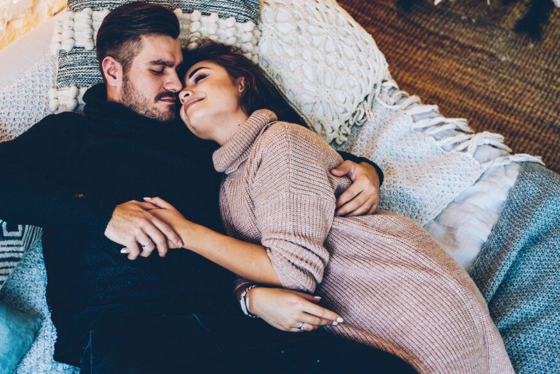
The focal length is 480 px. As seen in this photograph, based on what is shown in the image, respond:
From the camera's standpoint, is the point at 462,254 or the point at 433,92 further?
the point at 433,92

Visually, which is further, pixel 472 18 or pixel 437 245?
pixel 472 18

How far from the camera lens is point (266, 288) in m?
1.11

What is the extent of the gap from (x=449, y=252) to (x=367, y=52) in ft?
2.35

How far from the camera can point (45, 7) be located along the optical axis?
1.75m

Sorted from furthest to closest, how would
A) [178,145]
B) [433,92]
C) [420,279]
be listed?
[433,92] > [178,145] > [420,279]

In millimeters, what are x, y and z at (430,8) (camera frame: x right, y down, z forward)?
(764, -905, 2416)

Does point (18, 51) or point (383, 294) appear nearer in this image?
point (383, 294)

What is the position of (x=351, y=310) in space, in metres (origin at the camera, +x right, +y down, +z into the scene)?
(0.17, 0.29, 1.13)

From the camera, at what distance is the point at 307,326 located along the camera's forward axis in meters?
1.08

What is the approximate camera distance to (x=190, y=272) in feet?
3.94

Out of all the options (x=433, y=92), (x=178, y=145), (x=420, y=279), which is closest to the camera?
(x=420, y=279)

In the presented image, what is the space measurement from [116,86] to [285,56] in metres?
0.54

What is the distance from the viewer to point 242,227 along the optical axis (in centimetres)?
125

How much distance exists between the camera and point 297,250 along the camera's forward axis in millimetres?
1066

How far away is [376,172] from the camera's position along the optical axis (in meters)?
1.37

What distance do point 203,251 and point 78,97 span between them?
68 centimetres

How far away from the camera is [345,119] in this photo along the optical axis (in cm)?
159

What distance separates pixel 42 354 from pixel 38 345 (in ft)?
0.09

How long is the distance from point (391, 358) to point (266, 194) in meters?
0.45

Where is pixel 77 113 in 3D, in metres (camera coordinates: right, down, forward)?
(-0.58, -0.21, 1.35)

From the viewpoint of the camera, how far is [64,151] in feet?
4.09

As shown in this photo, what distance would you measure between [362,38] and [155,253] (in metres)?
1.00
